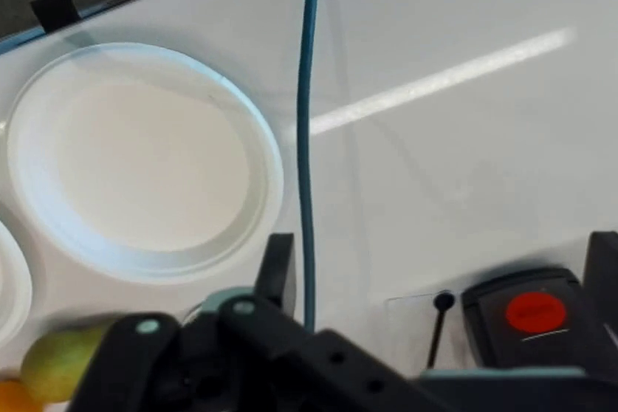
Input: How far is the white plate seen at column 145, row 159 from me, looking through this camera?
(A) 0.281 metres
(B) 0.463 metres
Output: B
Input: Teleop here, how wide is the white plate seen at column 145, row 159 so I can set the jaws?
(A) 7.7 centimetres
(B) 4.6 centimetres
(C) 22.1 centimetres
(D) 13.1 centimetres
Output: C
